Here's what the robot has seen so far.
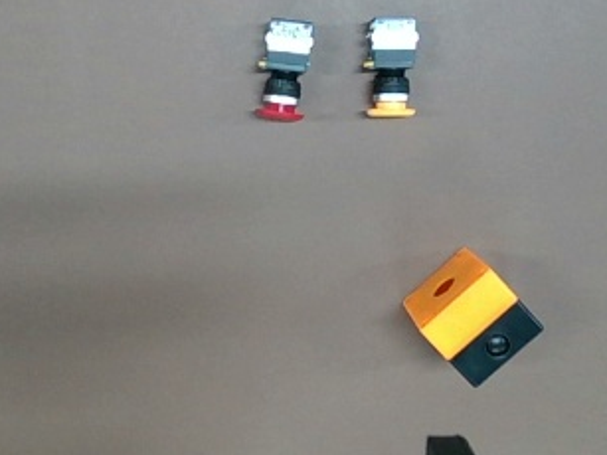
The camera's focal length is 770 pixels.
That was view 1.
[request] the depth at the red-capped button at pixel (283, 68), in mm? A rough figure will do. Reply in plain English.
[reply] It's roughly 593mm from the lens.
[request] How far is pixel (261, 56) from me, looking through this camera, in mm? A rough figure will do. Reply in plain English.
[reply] I'd estimate 615mm.
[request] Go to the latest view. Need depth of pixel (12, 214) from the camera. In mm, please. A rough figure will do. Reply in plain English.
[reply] About 628mm from the camera.
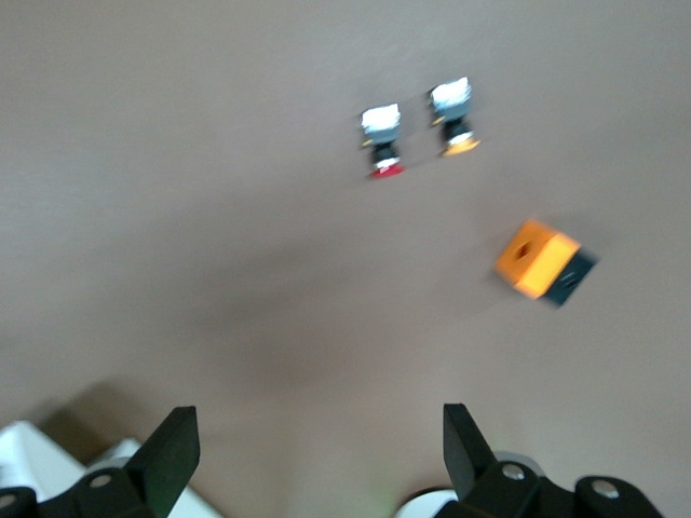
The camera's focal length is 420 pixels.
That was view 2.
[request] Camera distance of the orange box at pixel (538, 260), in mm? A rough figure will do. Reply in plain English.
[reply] I'd estimate 474mm.
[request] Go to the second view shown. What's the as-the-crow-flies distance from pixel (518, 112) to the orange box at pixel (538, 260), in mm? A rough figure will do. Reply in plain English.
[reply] Estimated: 175mm.
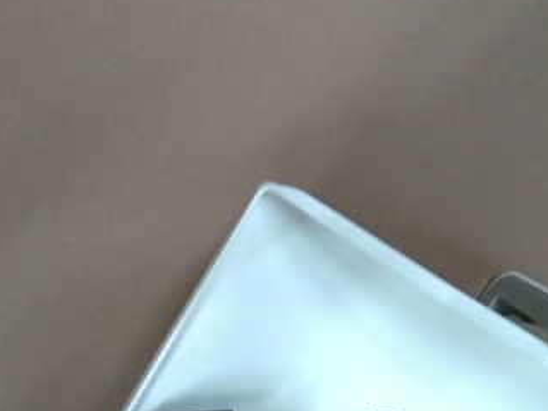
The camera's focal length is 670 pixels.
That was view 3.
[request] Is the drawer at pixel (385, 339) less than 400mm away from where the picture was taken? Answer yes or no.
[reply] yes
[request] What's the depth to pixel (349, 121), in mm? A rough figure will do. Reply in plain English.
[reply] Depth: 293mm.
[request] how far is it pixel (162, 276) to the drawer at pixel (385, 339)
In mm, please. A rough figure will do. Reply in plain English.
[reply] About 113mm, straight-line.
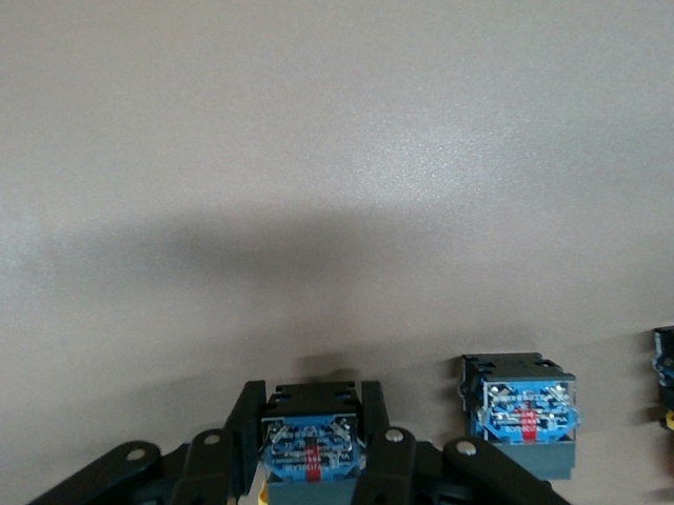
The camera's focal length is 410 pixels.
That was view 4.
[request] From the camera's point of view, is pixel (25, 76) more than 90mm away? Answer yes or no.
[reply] yes
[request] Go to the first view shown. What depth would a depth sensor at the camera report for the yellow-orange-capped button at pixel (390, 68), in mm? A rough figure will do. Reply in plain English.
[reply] I'd say 601mm.
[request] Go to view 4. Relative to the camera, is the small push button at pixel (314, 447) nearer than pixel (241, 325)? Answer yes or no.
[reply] yes
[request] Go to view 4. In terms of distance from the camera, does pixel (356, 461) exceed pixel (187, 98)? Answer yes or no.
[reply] no
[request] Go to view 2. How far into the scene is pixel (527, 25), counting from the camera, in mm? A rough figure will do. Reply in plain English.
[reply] 459mm from the camera.
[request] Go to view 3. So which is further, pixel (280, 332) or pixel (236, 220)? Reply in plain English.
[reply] Pixel (236, 220).
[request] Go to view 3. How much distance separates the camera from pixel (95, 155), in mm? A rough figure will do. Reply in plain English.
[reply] It's roughly 287mm from the lens.
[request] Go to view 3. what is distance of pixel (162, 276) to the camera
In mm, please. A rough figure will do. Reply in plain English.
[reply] Roughly 299mm.
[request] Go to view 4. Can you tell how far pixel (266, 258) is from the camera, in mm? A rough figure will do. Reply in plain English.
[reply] 166mm, roughly.
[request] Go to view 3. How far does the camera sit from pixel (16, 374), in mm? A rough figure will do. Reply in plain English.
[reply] About 303mm.
